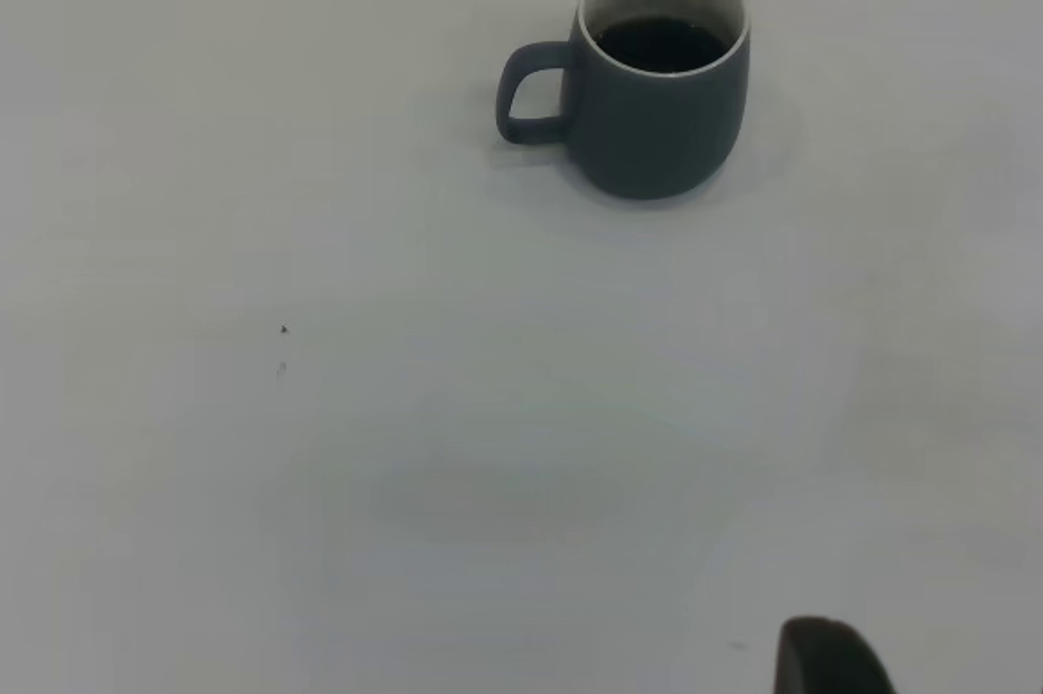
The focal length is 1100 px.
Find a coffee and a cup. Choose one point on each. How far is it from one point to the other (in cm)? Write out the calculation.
Coffee: pixel (659, 44), depth: about 55.7 cm
Cup: pixel (671, 130), depth: about 52.6 cm
Gap in the image plane: about 5.2 cm
Depth gap = 55.7 - 52.6 = 3.1 cm
Straight-line distance = sqrt(gap in the image plane^2 + depth gap^2) = sqrt(5.2^2 + 3.1^2) = 6.1 cm
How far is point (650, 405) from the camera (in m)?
0.53
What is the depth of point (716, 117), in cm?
53.1
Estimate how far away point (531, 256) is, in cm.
56.4
